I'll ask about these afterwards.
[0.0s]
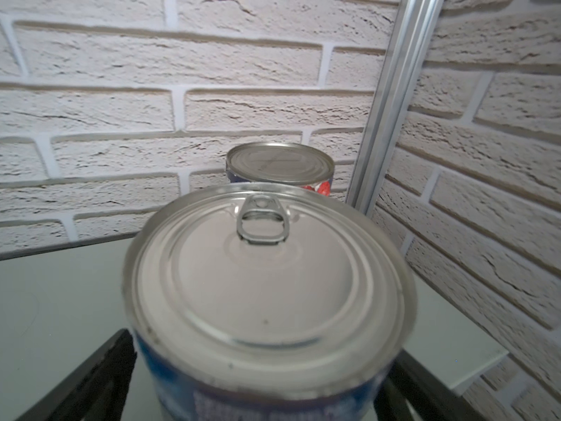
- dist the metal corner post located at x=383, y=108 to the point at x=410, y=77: 4.3 centimeters.
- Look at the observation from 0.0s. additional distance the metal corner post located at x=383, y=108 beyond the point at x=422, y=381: 27.7 centimeters.
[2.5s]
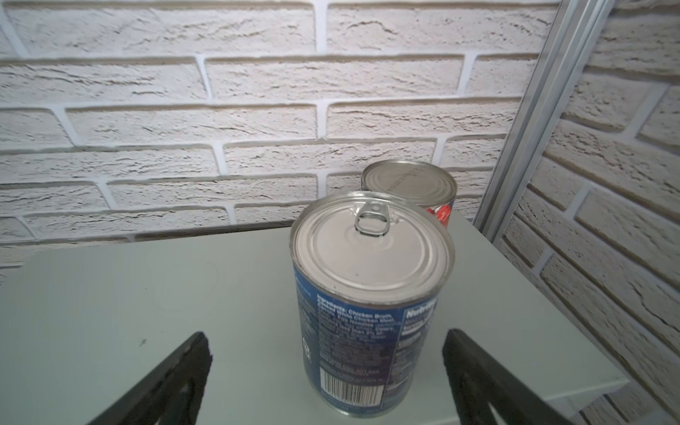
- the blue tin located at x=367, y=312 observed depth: 9.9 centimeters.
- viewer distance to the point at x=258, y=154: 33.2 centimeters.
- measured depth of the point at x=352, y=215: 13.9 centimeters.
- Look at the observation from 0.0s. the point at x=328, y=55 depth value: 29.9 centimeters.
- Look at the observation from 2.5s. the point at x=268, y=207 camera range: 38.0 centimeters.
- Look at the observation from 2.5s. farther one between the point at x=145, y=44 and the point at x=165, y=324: The point at x=145, y=44.
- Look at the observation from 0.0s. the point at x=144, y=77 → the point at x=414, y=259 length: 40.5 centimeters.
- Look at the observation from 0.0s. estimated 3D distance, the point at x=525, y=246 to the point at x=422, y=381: 26.2 centimeters.
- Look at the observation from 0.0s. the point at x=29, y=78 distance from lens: 18.6 centimeters.
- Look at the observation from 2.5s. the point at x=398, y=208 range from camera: 14.6 centimeters.
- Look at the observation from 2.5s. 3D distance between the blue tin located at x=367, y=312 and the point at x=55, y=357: 25.5 centimeters.
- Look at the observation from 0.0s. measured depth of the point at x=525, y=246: 25.7 centimeters.
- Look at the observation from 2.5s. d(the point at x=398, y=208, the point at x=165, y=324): 21.6 centimeters.
